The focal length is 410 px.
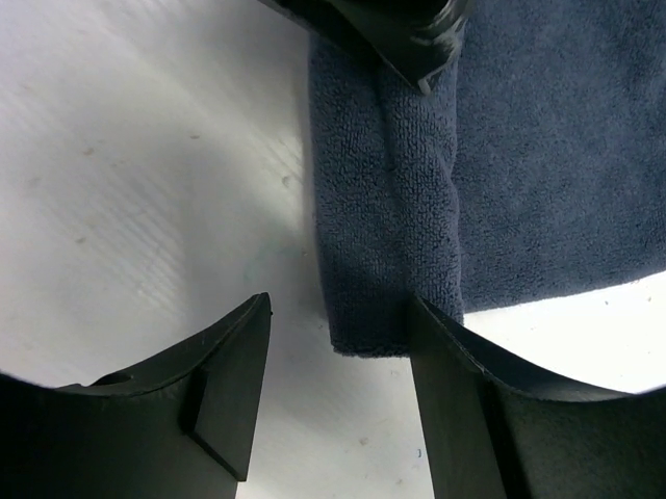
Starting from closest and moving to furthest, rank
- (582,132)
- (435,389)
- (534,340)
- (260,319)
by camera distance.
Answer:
(435,389) < (260,319) < (582,132) < (534,340)

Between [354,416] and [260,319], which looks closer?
[260,319]

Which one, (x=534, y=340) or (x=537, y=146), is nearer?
(x=537, y=146)

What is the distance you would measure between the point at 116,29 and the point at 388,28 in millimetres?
115

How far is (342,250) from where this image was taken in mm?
153

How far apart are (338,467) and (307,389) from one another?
0.04 meters

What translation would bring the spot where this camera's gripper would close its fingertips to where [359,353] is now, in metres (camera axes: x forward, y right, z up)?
(0.011, 0.009, -0.021)

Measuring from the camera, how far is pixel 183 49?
142mm

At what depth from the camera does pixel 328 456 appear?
0.19m

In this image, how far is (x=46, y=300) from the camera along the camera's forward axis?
14.9cm

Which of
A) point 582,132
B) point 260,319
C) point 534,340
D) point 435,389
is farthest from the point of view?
point 534,340

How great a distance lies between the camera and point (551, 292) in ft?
0.60

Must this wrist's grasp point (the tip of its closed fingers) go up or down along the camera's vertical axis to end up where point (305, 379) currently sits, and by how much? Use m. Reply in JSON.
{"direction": "down", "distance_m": 0.036}

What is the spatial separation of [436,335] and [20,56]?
0.515 ft

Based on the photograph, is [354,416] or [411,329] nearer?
[411,329]

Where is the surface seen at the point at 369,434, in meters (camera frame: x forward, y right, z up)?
(0.192, 0.013, -0.084)

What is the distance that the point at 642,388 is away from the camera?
226 millimetres

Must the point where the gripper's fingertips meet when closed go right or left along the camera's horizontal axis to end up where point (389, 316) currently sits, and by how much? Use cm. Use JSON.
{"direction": "right", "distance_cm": 2.0}

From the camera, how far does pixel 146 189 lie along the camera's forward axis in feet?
0.49

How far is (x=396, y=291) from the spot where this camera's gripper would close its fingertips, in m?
0.02

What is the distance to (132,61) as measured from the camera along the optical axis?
13.9cm

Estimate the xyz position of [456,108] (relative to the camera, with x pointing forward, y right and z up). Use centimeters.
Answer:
(16.2, 4.6, 5.9)

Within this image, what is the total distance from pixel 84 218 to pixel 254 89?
0.08 meters

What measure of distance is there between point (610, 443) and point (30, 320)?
0.18m

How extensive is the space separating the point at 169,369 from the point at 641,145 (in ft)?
0.69

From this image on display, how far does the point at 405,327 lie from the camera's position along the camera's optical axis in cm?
15.7

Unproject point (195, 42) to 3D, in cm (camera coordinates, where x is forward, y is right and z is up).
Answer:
(14.2, -5.1, 7.5)
